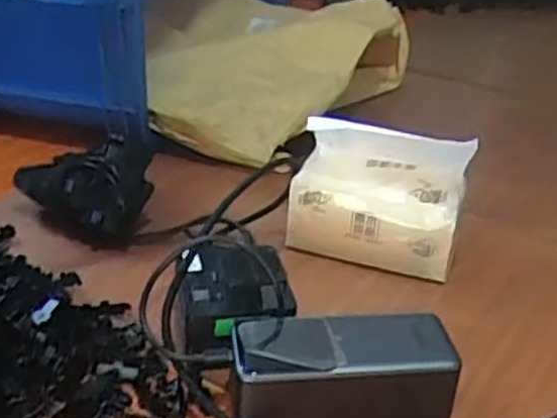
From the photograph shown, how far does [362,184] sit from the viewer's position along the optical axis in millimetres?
570

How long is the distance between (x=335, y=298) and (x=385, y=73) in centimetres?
49.2

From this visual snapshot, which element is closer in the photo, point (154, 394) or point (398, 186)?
point (154, 394)

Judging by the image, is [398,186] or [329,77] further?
[329,77]

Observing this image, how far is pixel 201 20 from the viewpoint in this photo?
105.9cm

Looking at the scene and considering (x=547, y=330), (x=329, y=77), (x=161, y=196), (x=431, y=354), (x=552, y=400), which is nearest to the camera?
(x=431, y=354)

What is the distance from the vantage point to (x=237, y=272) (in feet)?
1.558

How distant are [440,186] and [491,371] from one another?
151mm

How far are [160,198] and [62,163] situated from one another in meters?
0.122

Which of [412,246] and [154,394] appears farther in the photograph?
[412,246]

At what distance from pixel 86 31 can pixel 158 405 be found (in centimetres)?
40.5

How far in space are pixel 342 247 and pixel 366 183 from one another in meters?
0.055

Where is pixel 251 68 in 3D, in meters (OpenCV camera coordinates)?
(-0.028, -0.149, 0.765)

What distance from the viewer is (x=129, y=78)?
70.3 cm

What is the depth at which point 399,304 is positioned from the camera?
565 millimetres

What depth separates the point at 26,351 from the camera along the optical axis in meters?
0.442

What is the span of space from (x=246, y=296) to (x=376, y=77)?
593 millimetres

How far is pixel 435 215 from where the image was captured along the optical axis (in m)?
0.551

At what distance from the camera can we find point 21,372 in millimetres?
436

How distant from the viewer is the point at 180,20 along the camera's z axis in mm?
1024

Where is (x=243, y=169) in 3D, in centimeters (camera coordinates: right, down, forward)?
(-3.5, -4.0, 73.1)

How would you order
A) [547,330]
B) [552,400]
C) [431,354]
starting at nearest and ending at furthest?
[431,354], [552,400], [547,330]

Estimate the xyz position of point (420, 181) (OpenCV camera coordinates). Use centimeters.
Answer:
(11.2, -2.2, 56.8)
